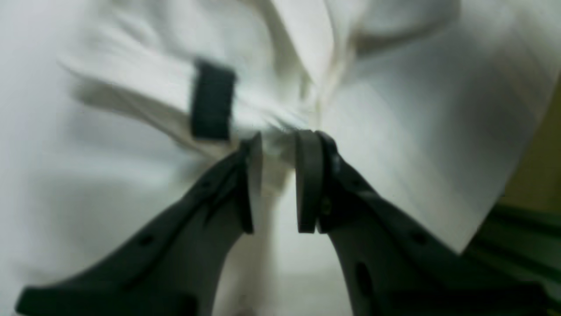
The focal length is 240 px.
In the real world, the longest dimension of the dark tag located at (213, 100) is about 4 centimetres.
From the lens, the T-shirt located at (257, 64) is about 12 centimetres away.
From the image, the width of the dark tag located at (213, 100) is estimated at 2 centimetres.
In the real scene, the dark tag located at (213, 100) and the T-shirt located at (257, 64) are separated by 3 centimetres, point to point.
